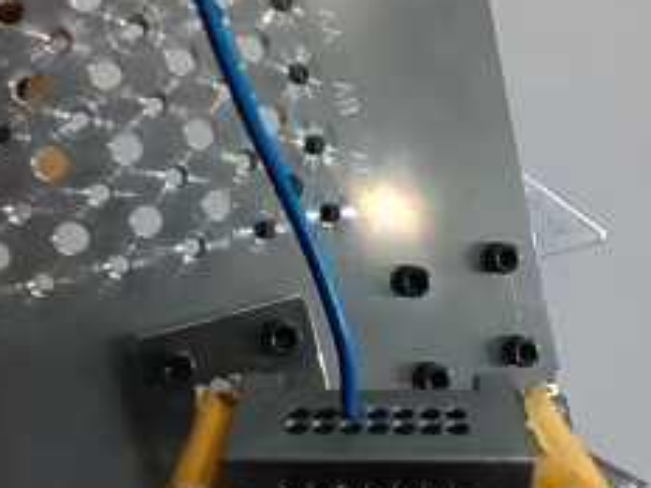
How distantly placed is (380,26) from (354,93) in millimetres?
20

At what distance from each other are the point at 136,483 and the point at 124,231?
0.070 metres

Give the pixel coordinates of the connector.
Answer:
(380, 444)

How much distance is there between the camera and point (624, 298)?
12.15 inches

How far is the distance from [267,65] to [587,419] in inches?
6.94

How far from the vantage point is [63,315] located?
0.748 ft

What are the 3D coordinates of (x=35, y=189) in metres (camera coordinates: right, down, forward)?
(-0.076, -0.014, 0.226)

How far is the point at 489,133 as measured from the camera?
0.254m

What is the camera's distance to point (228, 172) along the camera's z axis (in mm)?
237

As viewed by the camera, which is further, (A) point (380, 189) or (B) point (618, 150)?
(B) point (618, 150)

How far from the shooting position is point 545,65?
0.971 ft

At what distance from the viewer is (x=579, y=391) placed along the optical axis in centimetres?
30.7

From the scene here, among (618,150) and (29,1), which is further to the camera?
(618,150)

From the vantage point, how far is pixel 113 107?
0.753ft

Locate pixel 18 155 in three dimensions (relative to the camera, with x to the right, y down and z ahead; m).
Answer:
(-0.079, -0.023, 0.224)

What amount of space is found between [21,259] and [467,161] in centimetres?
12.8

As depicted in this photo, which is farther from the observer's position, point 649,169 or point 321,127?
point 649,169

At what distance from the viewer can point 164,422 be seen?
0.230 m
